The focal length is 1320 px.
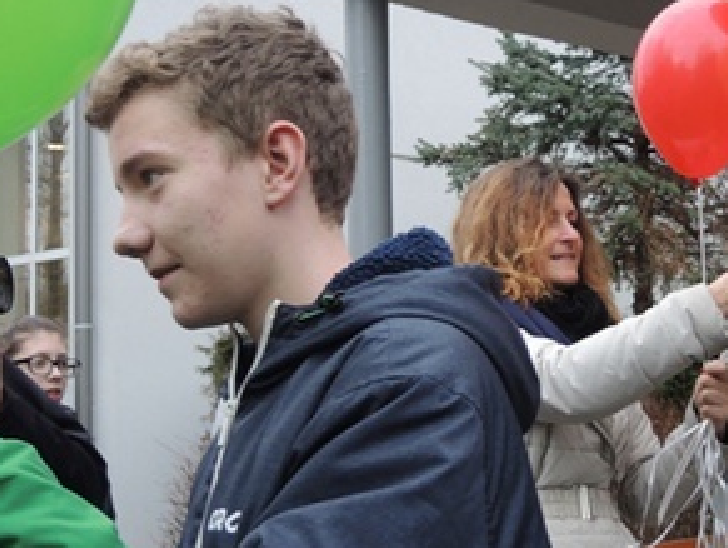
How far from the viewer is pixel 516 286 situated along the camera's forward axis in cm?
278

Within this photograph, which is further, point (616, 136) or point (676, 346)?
point (616, 136)

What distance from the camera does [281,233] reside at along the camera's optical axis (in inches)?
55.9

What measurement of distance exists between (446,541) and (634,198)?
303 inches

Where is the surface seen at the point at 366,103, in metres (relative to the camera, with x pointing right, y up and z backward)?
(0.01, 0.58, -4.55)

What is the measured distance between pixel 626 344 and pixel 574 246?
0.46 m

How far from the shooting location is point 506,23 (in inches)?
209

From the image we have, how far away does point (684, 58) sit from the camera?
9.80 ft

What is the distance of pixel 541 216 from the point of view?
2.84m

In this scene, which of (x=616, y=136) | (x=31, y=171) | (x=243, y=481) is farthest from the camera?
(x=31, y=171)

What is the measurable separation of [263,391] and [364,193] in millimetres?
3184

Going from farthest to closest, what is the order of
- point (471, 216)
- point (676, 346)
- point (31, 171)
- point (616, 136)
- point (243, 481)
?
point (31, 171)
point (616, 136)
point (471, 216)
point (676, 346)
point (243, 481)

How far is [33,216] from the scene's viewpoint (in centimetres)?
1203

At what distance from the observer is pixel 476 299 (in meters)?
1.37

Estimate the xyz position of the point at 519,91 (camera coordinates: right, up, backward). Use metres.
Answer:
(1.05, 1.24, -8.86)

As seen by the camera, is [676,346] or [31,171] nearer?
[676,346]

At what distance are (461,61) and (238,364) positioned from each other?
458 inches

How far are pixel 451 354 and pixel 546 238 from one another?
1618 mm

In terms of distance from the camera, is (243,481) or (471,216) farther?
(471,216)

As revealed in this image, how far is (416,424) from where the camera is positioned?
1.18 metres

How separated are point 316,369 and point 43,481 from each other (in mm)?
270

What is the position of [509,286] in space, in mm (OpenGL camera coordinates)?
(308, -27, -2781)

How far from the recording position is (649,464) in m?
2.86
